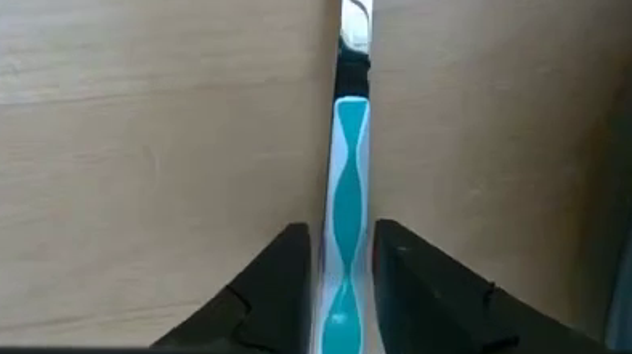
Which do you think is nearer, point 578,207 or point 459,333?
point 459,333

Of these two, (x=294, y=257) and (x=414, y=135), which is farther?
(x=414, y=135)

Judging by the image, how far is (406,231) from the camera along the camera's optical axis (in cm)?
9.6

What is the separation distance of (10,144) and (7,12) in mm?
24

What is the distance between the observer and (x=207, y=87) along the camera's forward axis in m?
0.097

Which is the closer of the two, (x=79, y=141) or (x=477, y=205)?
(x=79, y=141)

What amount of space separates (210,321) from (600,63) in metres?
0.097

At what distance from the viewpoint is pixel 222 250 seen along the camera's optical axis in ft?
0.356

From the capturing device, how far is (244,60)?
0.097 meters

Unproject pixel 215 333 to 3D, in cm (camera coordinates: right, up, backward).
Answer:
(-1.2, -1.8, -6.0)

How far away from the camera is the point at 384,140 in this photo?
0.108 meters

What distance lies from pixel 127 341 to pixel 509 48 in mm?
101

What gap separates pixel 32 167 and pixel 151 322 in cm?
4.1

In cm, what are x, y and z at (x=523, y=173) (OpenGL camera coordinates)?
(4.5, 0.1, -11.7)

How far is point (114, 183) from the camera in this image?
99 millimetres

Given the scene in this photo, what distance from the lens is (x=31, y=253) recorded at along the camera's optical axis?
10.0cm

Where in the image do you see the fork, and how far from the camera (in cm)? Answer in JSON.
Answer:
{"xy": [348, 151], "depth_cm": 10.2}

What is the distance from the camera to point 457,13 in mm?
102
